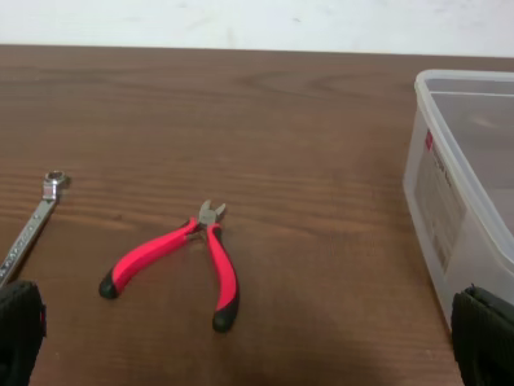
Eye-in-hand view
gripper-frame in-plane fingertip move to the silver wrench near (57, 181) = left 16 cm and down 10 cm
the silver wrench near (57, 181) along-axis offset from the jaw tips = 23 cm
